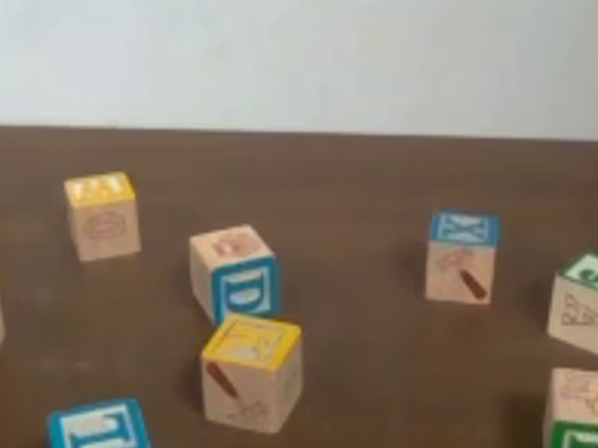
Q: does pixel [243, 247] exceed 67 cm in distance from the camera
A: no
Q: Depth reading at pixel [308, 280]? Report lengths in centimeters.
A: about 47.8 cm
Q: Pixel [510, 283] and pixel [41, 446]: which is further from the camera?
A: pixel [510, 283]
